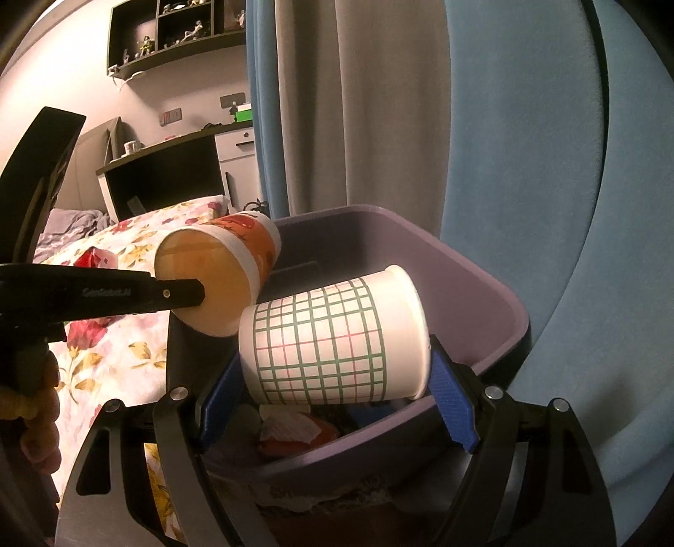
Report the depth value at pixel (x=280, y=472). About 82 millimetres
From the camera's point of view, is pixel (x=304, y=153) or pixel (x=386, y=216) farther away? Pixel (x=304, y=153)
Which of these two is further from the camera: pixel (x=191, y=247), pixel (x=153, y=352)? Pixel (x=153, y=352)
